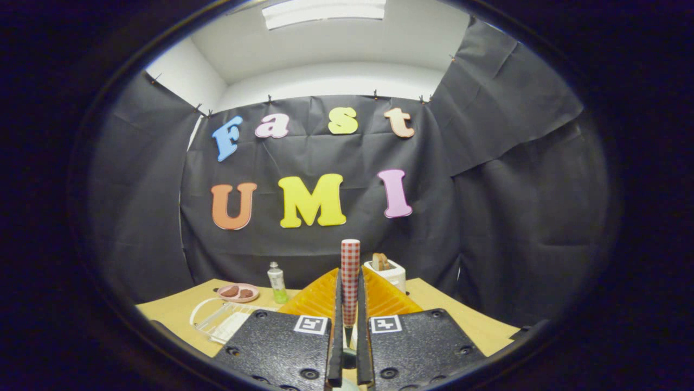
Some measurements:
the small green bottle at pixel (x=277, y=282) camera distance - 55.9 cm
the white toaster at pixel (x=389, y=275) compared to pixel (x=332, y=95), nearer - the white toaster at pixel (x=389, y=275)
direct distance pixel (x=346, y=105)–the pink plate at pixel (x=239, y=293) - 138.3 cm
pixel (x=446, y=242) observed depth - 89.1 cm
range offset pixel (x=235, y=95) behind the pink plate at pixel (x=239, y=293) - 39.4 cm
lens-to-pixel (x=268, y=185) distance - 85.7 cm
